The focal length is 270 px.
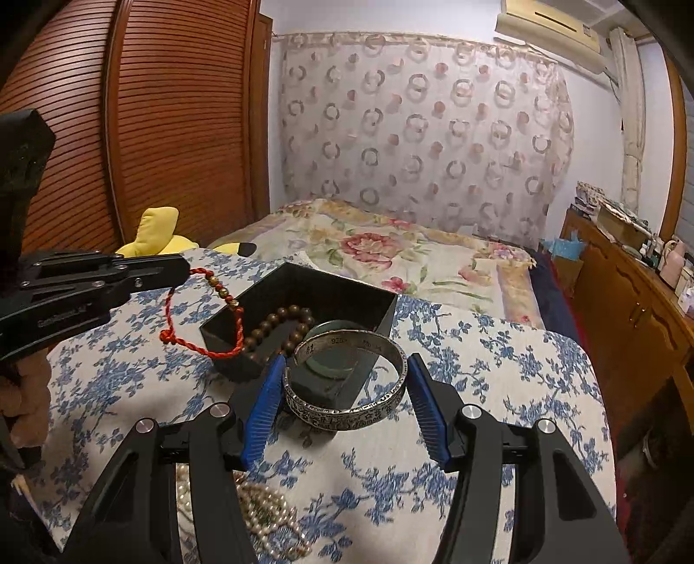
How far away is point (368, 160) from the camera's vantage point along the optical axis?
186.2 centimetres

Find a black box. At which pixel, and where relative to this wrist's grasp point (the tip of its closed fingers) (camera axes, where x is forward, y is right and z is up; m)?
(298,299), offset (0.166, -0.053, 0.030)

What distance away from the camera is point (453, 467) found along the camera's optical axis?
6.1 centimetres

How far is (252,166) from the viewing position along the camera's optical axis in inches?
47.40

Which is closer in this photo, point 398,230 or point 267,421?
point 267,421

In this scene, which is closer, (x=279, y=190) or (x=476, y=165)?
(x=476, y=165)

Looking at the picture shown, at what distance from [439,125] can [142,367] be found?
2.046 metres

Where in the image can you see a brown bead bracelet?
(278, 326)

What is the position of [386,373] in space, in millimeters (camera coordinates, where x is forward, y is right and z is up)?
(240, 38, -75)

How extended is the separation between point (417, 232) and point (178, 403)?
124.1 cm

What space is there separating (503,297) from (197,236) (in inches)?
48.55

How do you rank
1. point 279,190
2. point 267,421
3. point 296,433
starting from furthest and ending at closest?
point 279,190 → point 296,433 → point 267,421

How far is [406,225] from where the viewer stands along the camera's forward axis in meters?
1.314

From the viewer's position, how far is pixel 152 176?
685 millimetres

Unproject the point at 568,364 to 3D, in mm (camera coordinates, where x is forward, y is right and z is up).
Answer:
(236, 275, -89)

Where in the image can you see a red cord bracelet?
[199, 321]

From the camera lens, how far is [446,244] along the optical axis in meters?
1.179

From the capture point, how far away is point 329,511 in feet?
0.444

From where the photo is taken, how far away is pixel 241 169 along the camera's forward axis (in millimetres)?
1143

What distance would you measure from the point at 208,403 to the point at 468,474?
0.716 feet
